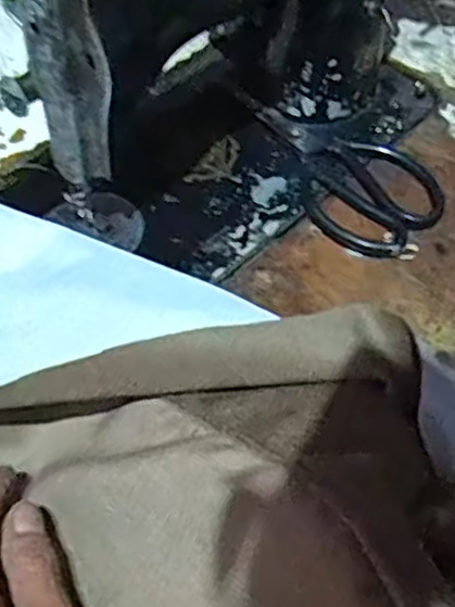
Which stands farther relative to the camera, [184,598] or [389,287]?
[389,287]

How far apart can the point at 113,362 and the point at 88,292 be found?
7.9cm

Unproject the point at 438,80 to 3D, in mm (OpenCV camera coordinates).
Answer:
(171, -181, 576)

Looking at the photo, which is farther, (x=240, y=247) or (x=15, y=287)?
(x=240, y=247)

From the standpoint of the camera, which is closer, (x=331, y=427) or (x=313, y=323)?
(x=331, y=427)

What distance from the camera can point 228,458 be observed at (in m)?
0.294

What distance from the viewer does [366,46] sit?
0.504m

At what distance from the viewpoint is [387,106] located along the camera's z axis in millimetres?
557

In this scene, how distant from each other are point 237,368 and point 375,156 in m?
0.261

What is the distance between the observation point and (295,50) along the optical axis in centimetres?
51.4

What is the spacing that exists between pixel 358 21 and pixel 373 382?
11.34 inches

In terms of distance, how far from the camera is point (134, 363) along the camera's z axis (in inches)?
13.30

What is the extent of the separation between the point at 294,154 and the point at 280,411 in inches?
10.52

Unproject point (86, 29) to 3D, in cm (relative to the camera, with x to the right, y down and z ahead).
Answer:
(-7.0, -13.4, 34.1)

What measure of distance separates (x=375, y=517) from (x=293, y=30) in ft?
1.186

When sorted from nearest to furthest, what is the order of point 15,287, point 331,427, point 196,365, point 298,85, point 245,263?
point 331,427, point 196,365, point 15,287, point 245,263, point 298,85

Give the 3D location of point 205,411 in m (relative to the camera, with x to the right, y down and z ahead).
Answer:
(-0.010, 0.046, 0.330)

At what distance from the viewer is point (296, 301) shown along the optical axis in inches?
18.30

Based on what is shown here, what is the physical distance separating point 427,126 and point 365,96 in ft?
0.173

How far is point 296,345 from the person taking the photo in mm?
325

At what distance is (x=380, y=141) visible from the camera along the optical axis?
1.757ft

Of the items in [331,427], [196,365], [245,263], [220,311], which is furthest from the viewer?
[245,263]

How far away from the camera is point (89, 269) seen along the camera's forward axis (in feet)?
1.382
